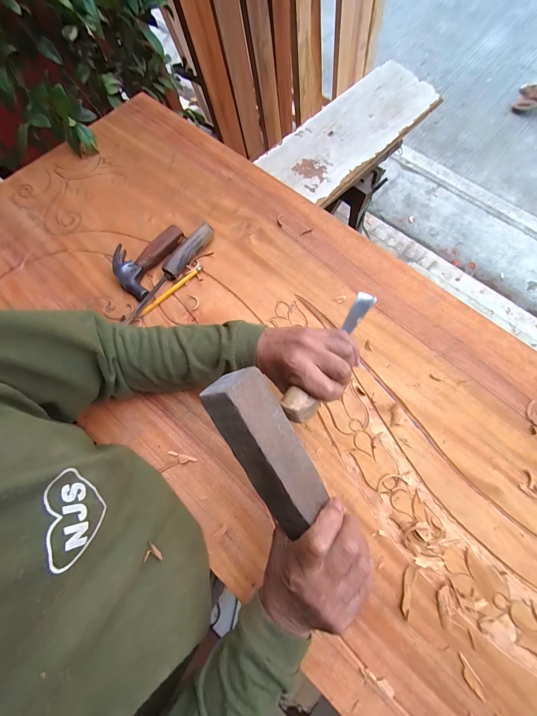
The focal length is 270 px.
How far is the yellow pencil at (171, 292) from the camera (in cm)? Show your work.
Edge pixels: (141, 315), (202, 266)
True size parallel to the image plane ≈ 14.2 cm
Size in the image = sqrt((202 - 141)^2 + (315 - 266)^2) = 78 px
Distance = focal length * true size / size in the image = 270 * 14.2 / 78 = 49.2 cm
